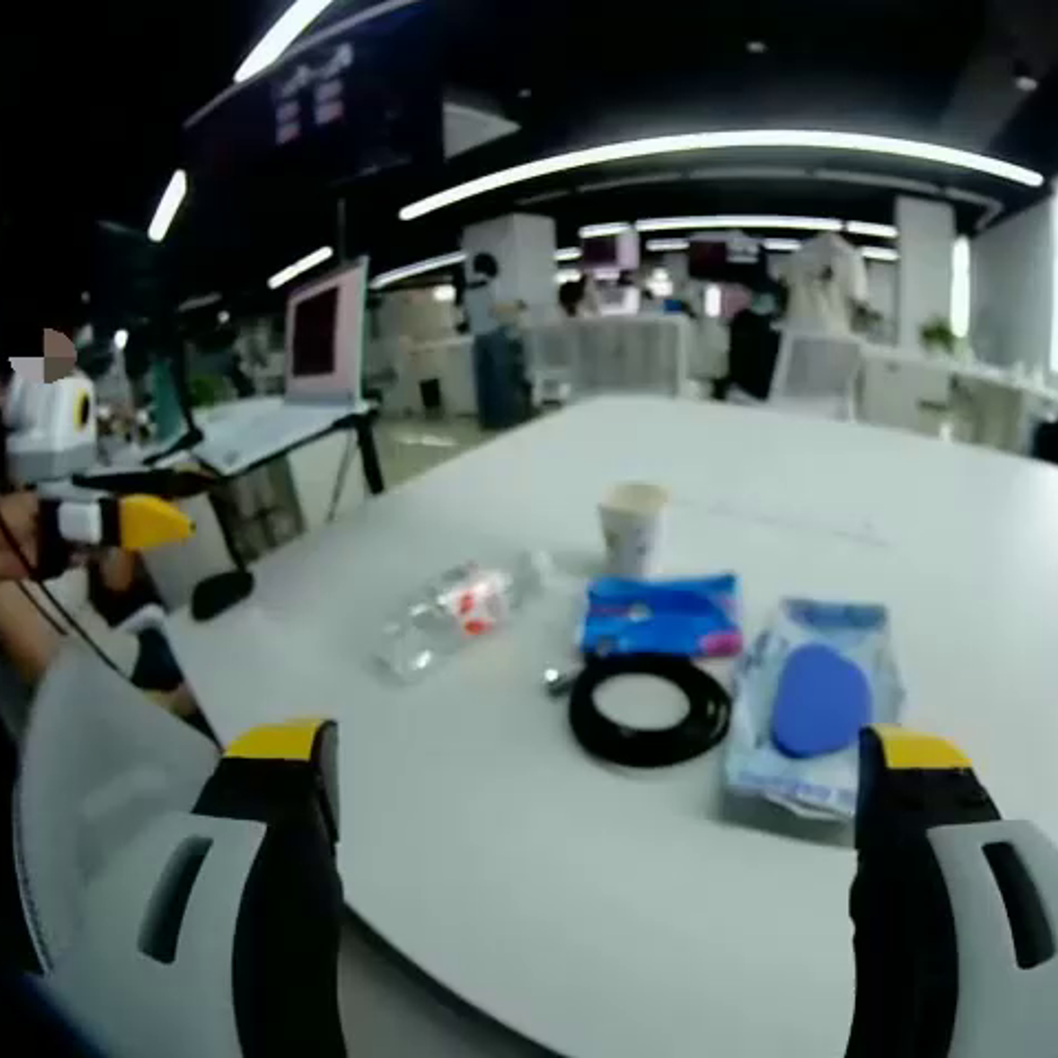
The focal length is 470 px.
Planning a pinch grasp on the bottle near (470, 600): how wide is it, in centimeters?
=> 5.9 centimeters.
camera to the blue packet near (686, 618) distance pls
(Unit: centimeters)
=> 37.9 centimeters.
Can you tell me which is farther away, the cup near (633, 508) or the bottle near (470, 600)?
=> The cup.
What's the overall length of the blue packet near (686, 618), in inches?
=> 5.0 inches.
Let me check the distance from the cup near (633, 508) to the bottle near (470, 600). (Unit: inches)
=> 7.3 inches.
